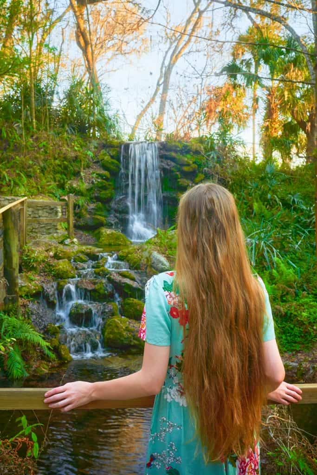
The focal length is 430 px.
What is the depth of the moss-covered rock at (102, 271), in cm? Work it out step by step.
Opposite edges: (93, 269), (109, 274)
Physical size ≈ 24.1 cm
Apparent size = √((109 − 93)² + (274 − 269)²) = 17 px
Depth = focal length × physical size / apparent size = 430 × 24.1 / 17 = 609.6 cm
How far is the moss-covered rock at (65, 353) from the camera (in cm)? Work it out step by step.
Opposite edges: (60, 344), (67, 362)
Physical size ≈ 23.7 cm
Apparent size = √((67 − 60)² + (362 − 344)²) = 19 px
Depth = focal length × physical size / apparent size = 430 × 23.7 / 19 = 536.4 cm
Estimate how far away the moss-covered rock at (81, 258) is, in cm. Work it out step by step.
Opposite edges: (73, 257), (88, 258)
Physical size ≈ 24.6 cm
Apparent size = √((88 − 73)² + (258 − 257)²) = 15 px
Depth = focal length × physical size / apparent size = 430 × 24.6 / 15 = 705.2 cm
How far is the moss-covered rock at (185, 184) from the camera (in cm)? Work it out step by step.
Opposite edges: (178, 182), (192, 182)
Physical size ≈ 35.4 cm
Apparent size = 192 − 178 = 14 px
Depth = focal length × physical size / apparent size = 430 × 35.4 / 14 = 1087.3 cm
